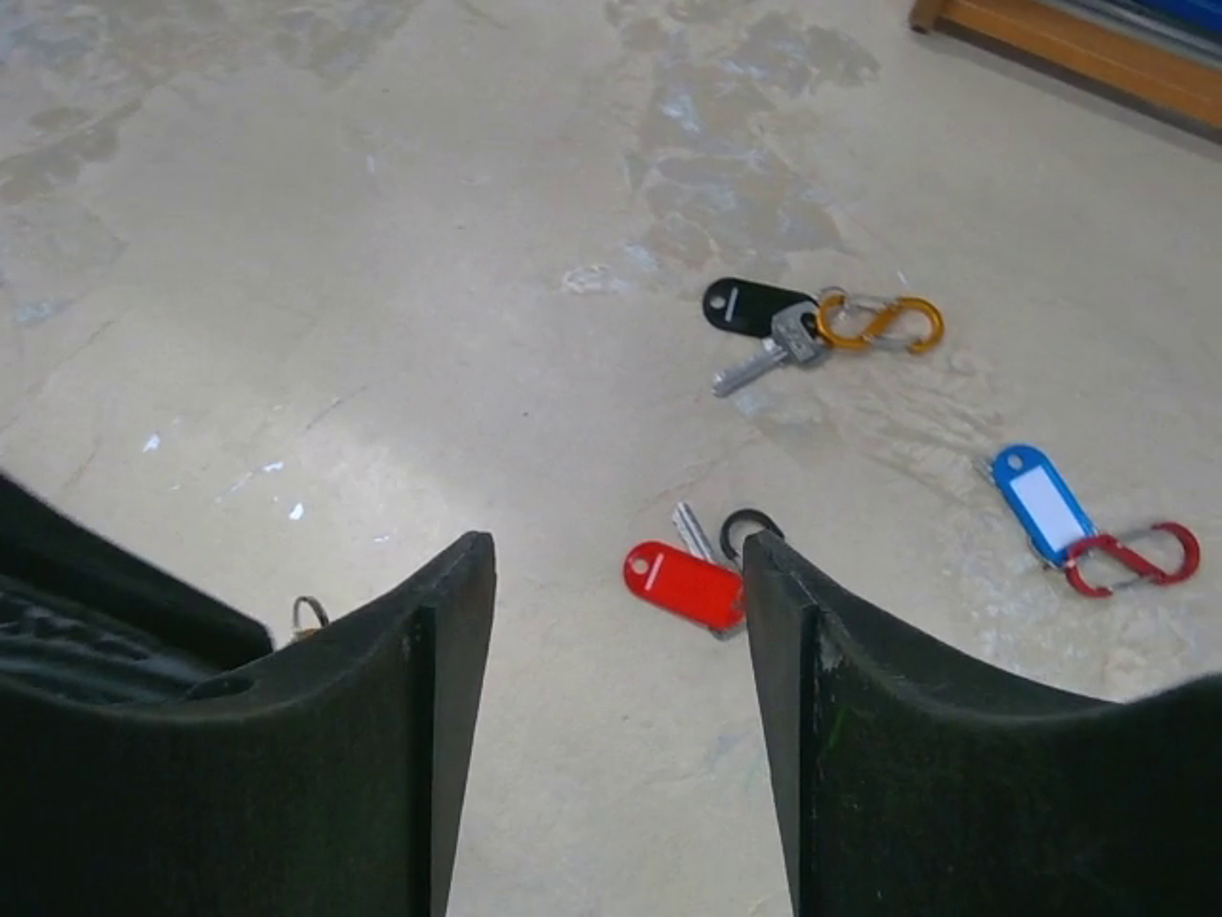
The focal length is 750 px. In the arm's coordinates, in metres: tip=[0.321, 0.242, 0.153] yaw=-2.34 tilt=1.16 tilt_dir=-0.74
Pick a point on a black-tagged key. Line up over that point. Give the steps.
Black-tagged key: pixel (770, 344)
Spot straight below the gripper: (645, 607)
Error right in the image ≈ 0.051 m
Error up in the image ≈ 0.102 m
Image right, in the arm's axes = (cos(yaw), sin(yaw)) = (cos(-2.34), sin(-2.34)) = (-0.696, -0.718)
Image up, in the arm's axes = (-sin(yaw), cos(yaw)) = (0.718, -0.696)
Move = error right × image right + error up × image up = 0.051 × (-0.696, -0.718) + 0.102 × (0.718, -0.696) = (0.038, -0.108) m
Goal = tip + move = (0.321, 0.242) + (0.038, -0.108) = (0.359, 0.134) m
Distance to move = √(0.038² + (-0.108)²) = 0.114 m
Lined up before moving (within 0.02 m)? 0.114 ≥ 0.02, so no
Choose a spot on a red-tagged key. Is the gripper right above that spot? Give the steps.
Red-tagged key: pixel (682, 583)
Spot straight below the gripper: (645, 607)
Error right in the image ≈ 0.014 m
Error up in the image ≈ 0.008 m
Image right, in the arm's axes = (cos(yaw), sin(yaw)) = (cos(-2.34), sin(-2.34)) = (-0.696, -0.718)
Image up, in the arm's axes = (-sin(yaw), cos(yaw)) = (0.718, -0.696)
Move = error right × image right + error up × image up = 0.014 × (-0.696, -0.718) + 0.008 × (0.718, -0.696) = (-0.004, -0.016) m
Goal = tip + move = (0.321, 0.242) + (-0.004, -0.016) = (0.317, 0.226) m
Distance to move = √((-0.004)² + (-0.016)²) = 0.016 m
Lined up (within 0.02 m)? 0.016 < 0.02, so yes
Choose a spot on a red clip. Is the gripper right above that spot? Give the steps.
Red clip: pixel (1131, 556)
Spot straight below the gripper: (645, 607)
Error right in the image ≈ 0.178 m
Error up in the image ≈ 0.016 m
Image right, in the arm's axes = (cos(yaw), sin(yaw)) = (cos(-2.34), sin(-2.34)) = (-0.696, -0.718)
Image up, in the arm's axes = (-sin(yaw), cos(yaw)) = (0.718, -0.696)
Move = error right × image right + error up × image up = 0.178 × (-0.696, -0.718) + 0.016 × (0.718, -0.696) = (-0.112, -0.139) m
Goal = tip + move = (0.321, 0.242) + (-0.112, -0.139) = (0.209, 0.103) m
Distance to move = √((-0.112)² + (-0.139)²) = 0.179 m
Lined up (within 0.02 m)? 0.179 ≥ 0.02, so no
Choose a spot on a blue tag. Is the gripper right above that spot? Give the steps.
Blue tag: pixel (1043, 503)
Spot straight below the gripper: (645, 607)
Error right in the image ≈ 0.150 m
Error up in the image ≈ 0.036 m
Image right, in the arm's axes = (cos(yaw), sin(yaw)) = (cos(-2.34), sin(-2.34)) = (-0.696, -0.718)
Image up, in the arm's axes = (-sin(yaw), cos(yaw)) = (0.718, -0.696)
Move = error right × image right + error up × image up = 0.150 × (-0.696, -0.718) + 0.036 × (0.718, -0.696) = (-0.079, -0.133) m
Goal = tip + move = (0.321, 0.242) + (-0.079, -0.133) = (0.242, 0.109) m
Distance to move = √((-0.079)² + (-0.133)²) = 0.155 m
Lined up (within 0.02 m)? 0.155 ≥ 0.02, so no
